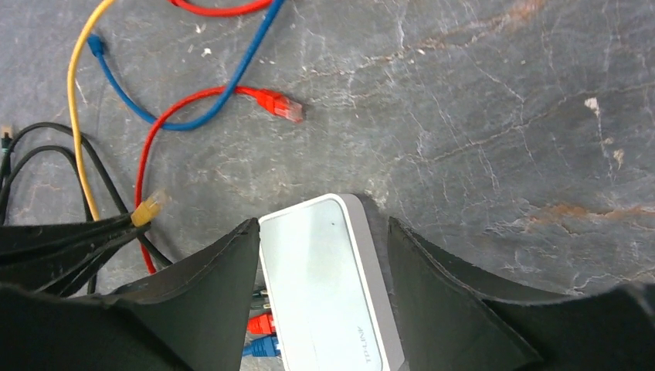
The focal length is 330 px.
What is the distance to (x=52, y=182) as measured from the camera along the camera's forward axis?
43.1 centimetres

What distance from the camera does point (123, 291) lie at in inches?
2.84

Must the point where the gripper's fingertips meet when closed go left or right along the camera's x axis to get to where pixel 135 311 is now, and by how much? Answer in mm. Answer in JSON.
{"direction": "left", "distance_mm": 29}

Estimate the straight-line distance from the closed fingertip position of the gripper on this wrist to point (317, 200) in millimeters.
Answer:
44

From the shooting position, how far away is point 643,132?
13.8cm

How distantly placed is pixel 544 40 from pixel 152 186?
319mm

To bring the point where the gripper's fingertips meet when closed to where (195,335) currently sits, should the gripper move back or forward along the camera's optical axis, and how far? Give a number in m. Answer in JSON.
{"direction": "back", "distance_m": 0.073}

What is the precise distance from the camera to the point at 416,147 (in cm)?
18.7

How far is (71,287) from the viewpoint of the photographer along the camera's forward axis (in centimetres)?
24.6

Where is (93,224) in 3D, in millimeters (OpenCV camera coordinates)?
(-169, 27, 240)

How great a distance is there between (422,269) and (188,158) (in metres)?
0.25

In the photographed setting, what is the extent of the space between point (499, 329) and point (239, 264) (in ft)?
0.27

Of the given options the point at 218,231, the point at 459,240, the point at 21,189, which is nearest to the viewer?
the point at 459,240

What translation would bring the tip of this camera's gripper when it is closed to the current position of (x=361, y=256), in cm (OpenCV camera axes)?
(2.1, 2.0, 3.1)

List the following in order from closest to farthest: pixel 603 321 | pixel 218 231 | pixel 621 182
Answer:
pixel 603 321
pixel 621 182
pixel 218 231

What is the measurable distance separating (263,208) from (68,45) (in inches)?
14.97

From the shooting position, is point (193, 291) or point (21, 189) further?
point (21, 189)

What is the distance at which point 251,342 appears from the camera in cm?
23.1

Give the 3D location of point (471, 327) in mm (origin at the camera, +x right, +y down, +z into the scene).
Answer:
(28, 27, 63)

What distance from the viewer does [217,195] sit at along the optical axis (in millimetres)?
268

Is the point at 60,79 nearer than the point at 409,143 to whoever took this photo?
No

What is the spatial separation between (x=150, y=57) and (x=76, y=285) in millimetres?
214

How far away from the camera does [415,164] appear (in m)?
0.19

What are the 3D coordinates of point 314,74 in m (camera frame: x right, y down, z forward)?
(-0.008, -0.075, 0.223)

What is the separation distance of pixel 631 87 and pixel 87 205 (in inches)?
18.24

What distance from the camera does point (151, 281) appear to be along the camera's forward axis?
0.263 ft

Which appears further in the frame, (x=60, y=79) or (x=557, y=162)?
(x=60, y=79)
